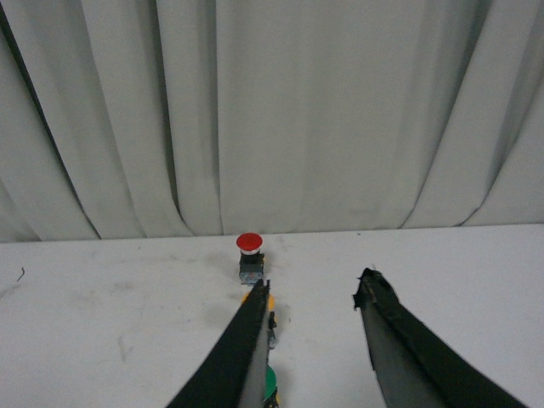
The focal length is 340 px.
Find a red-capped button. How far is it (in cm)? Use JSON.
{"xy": [250, 241], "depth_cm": 47.9}
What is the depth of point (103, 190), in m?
0.54
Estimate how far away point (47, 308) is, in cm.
48.1
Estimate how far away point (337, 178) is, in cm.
54.0
